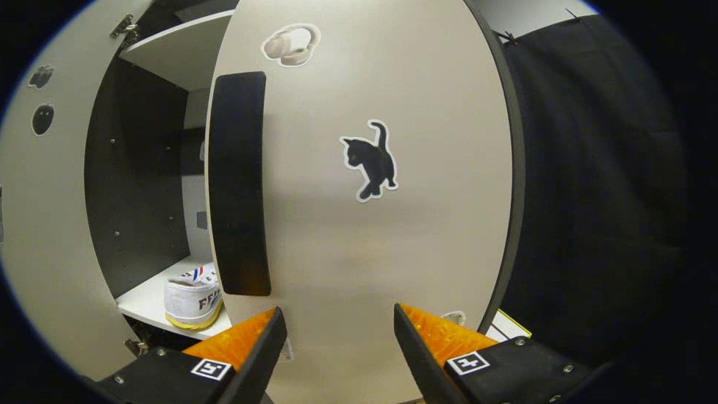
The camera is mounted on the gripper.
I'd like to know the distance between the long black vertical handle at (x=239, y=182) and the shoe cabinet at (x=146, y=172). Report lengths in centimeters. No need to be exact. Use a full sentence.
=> Measured in 3D, the distance from the long black vertical handle at (x=239, y=182) to the shoe cabinet at (x=146, y=172) is 46 cm.
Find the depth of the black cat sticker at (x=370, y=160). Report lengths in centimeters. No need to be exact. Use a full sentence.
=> Looking through the camera, the black cat sticker at (x=370, y=160) is about 16 cm away.
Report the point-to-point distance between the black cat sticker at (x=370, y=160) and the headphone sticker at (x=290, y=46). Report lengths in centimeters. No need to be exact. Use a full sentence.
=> The real-world distance between the black cat sticker at (x=370, y=160) and the headphone sticker at (x=290, y=46) is approximately 12 cm.
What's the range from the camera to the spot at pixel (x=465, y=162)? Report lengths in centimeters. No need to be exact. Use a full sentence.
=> In camera coordinates, the spot at pixel (x=465, y=162) has a depth of 17 cm.
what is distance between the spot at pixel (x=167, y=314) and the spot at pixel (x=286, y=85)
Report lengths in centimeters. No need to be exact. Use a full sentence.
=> The estimated distance from the spot at pixel (x=286, y=85) to the spot at pixel (x=167, y=314) is 32 cm.
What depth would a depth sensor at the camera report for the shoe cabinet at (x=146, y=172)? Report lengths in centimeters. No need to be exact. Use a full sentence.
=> Measured from the camera, the shoe cabinet at (x=146, y=172) is 35 cm away.
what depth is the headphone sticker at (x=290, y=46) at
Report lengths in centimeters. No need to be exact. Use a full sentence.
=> The depth of the headphone sticker at (x=290, y=46) is 14 cm.
